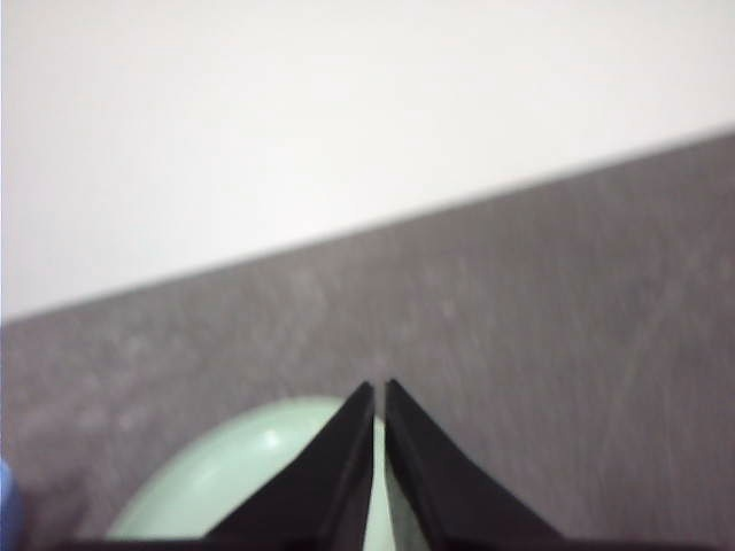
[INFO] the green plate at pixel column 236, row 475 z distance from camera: 37.6 cm
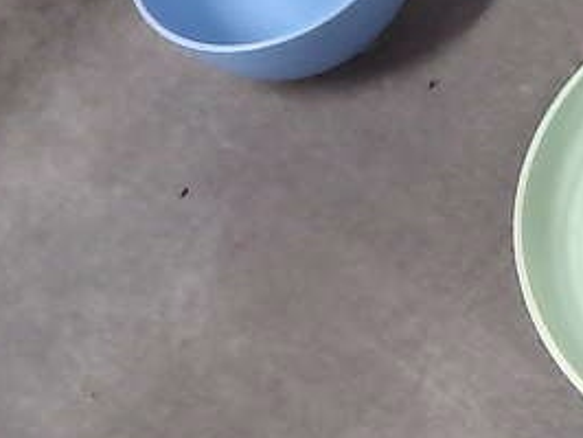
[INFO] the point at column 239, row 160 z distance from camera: 45.3 cm
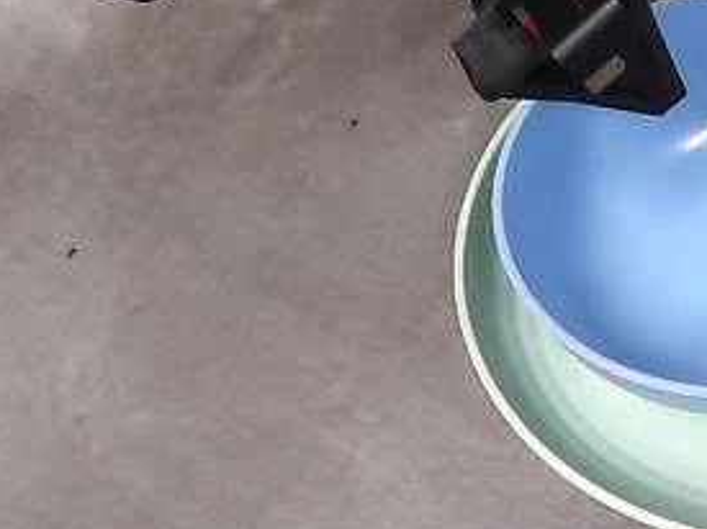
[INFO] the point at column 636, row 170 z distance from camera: 39.5 cm
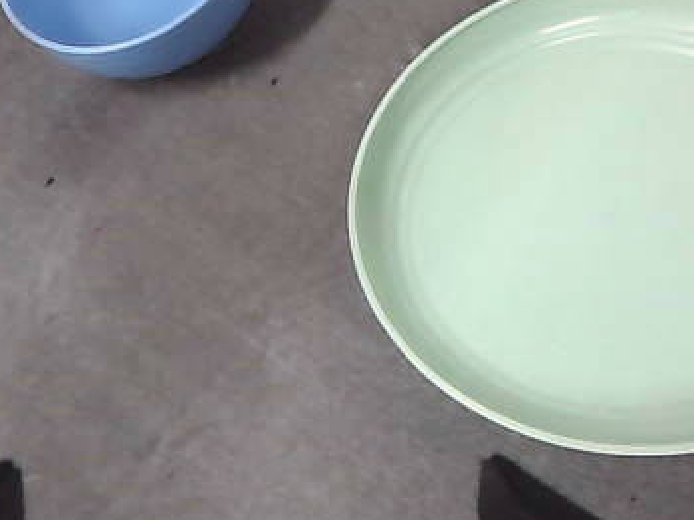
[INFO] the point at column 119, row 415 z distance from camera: 37.3 cm
